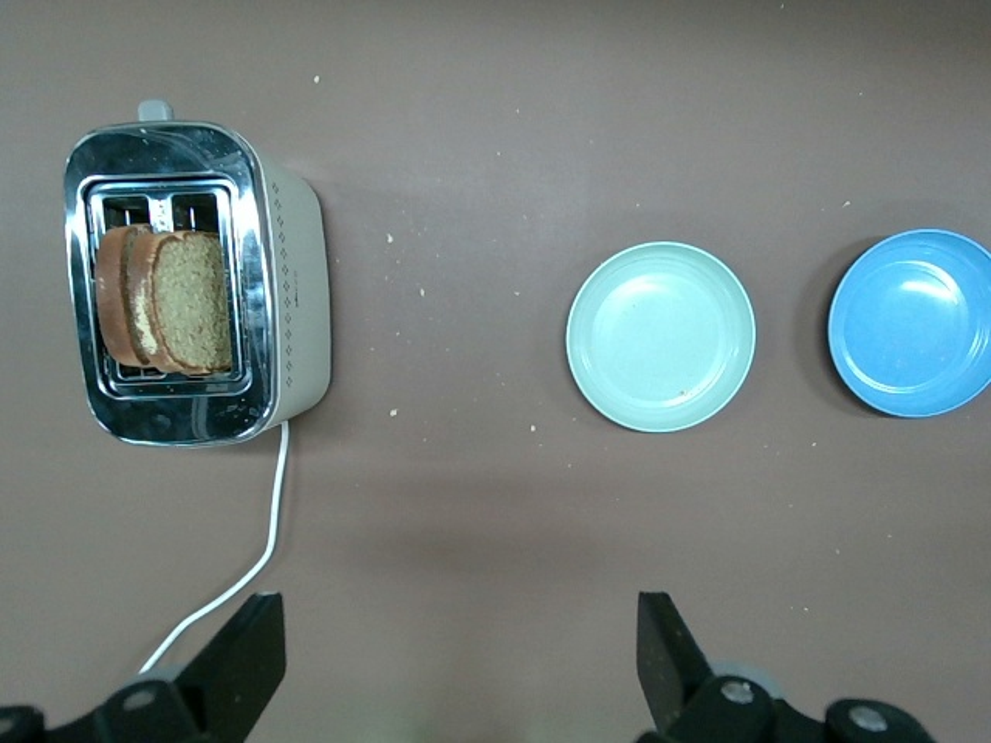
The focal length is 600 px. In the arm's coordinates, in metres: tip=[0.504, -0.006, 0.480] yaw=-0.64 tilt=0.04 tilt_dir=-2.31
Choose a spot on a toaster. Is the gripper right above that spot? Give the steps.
Toaster: at (160, 171)
Spot straight below the gripper: (493, 377)
Error right in the picture: about -0.245 m
Error up in the picture: about 0.184 m
Picture right, in the arm's axes = (cos(yaw), sin(yaw)) = (cos(-0.64), sin(-0.64)) = (0.802, -0.597)
Picture up, in the arm's axes = (-sin(yaw), cos(yaw)) = (0.597, 0.802)
Move = error right * picture right + error up * picture up = -0.245 * (0.802, -0.597) + 0.184 * (0.597, 0.802) = (-0.087, 0.294) m
Target = tip + move = (0.504, -0.006) + (-0.087, 0.294) = (0.417, 0.288) m
Length of the move = sqrt((-0.087)^2 + 0.294^2) = 0.307 m
Lined up (within 0.02 m)? 0.307 >= 0.02, so no
